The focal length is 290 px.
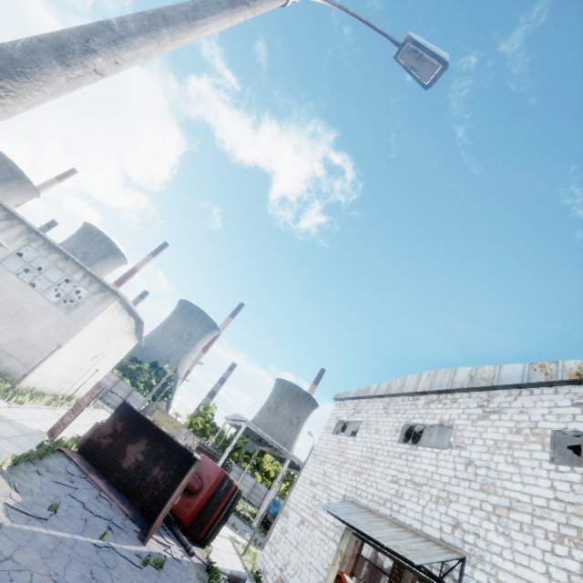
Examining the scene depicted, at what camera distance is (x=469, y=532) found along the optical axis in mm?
8891

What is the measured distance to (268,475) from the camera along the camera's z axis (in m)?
58.9

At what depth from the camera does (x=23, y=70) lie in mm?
2041

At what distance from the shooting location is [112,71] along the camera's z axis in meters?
2.55

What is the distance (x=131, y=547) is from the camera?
390 inches

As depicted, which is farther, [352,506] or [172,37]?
[352,506]

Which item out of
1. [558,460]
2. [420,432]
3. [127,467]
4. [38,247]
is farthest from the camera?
[38,247]

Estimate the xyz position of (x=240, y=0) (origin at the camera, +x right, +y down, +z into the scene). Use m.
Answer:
(-0.59, -3.37, 3.38)

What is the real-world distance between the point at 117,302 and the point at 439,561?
22.8 meters

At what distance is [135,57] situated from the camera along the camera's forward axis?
104 inches

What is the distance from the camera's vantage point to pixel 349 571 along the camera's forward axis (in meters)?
17.3

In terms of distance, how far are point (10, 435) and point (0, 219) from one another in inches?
652

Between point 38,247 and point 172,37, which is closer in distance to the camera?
point 172,37

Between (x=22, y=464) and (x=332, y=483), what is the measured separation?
44.8ft

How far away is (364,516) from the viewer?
1166 centimetres

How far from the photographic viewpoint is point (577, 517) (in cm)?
717

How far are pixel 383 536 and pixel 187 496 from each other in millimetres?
9881

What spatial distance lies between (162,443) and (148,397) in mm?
20091

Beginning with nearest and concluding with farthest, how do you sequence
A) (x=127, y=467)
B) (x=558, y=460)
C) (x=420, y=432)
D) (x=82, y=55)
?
(x=82, y=55), (x=558, y=460), (x=127, y=467), (x=420, y=432)

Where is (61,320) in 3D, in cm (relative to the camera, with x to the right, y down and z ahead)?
(-1537, 192, 1948)

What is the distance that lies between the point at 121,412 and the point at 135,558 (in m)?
7.89

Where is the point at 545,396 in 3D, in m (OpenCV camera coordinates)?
(8.47, 3.51, 9.73)

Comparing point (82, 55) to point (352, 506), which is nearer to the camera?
point (82, 55)
